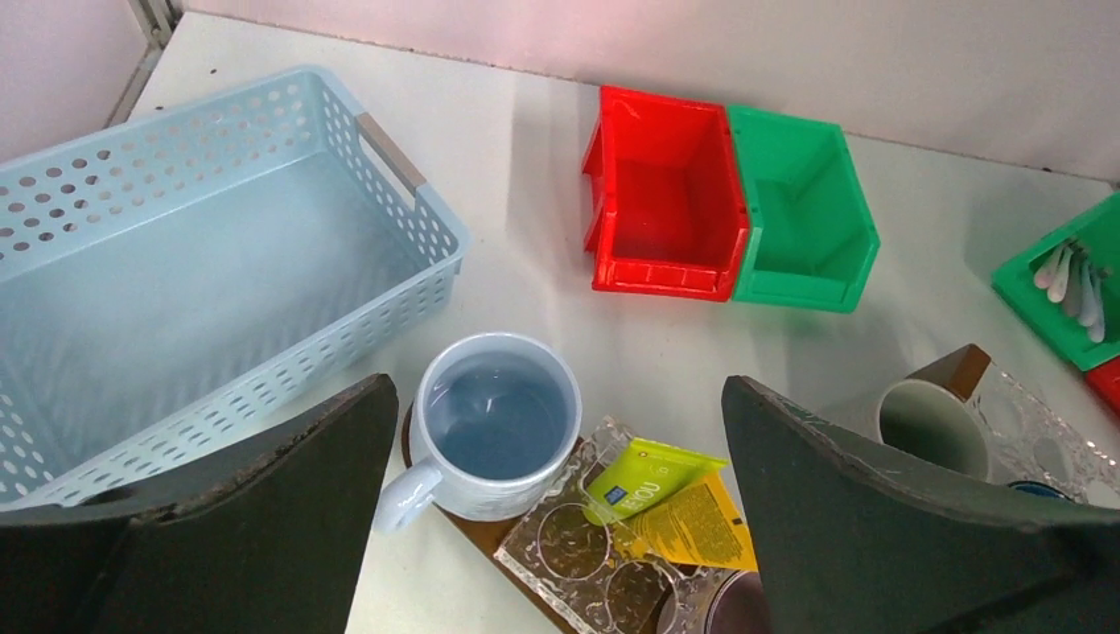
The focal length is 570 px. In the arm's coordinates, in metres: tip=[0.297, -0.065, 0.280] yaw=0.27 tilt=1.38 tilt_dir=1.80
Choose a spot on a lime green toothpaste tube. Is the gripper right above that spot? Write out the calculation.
Lime green toothpaste tube: at (655, 468)
Spot straight below the gripper: (486, 534)
Error right in the image: about 0.070 m
Error up in the image: about 0.014 m
Image right, in the arm's axes = (cos(yaw), sin(yaw)) = (cos(0.27), sin(0.27)) = (0.964, 0.267)
Image up, in the arm's axes = (-sin(yaw), cos(yaw)) = (-0.267, 0.964)
Move = error right * image right + error up * image up = 0.070 * (0.964, 0.267) + 0.014 * (-0.267, 0.964) = (0.064, 0.032) m
New position = tip + move = (0.297, -0.065) + (0.064, 0.032) = (0.361, -0.033) m
Distance to move = sqrt(0.064^2 + 0.032^2) = 0.072 m
Lined up (within 0.02 m)? 0.072 >= 0.02, so no
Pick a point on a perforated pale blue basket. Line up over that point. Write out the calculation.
Perforated pale blue basket: at (223, 256)
Spot straight below the gripper: (486, 534)
Error right in the image: about -0.215 m
Error up in the image: about 0.202 m
Image right, in the arm's axes = (cos(yaw), sin(yaw)) = (cos(0.27), sin(0.27)) = (0.964, 0.267)
Image up, in the arm's axes = (-sin(yaw), cos(yaw)) = (-0.267, 0.964)
Move = error right * image right + error up * image up = -0.215 * (0.964, 0.267) + 0.202 * (-0.267, 0.964) = (-0.261, 0.137) m
New position = tip + move = (0.297, -0.065) + (-0.261, 0.137) = (0.036, 0.072) m
Distance to move = sqrt((-0.261)^2 + 0.137^2) = 0.295 m
Lined up before the move (within 0.02 m)? 0.295 >= 0.02, so no
